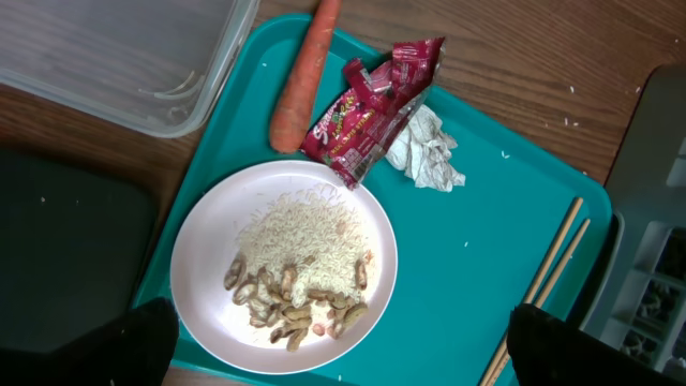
Input: State the position of the red snack wrapper relative to the fingertips of the gripper as x, y, z values in cm, with the camera axes being x forward, y right, z up.
Output: (19.0, 0.7, 8.0)
Input: How would the fingertips need to move, in cm along the camera axes x forward, y right, z up, to reach the carrot? Give x, y, z.
Output: (16.5, -3.7, 9.2)
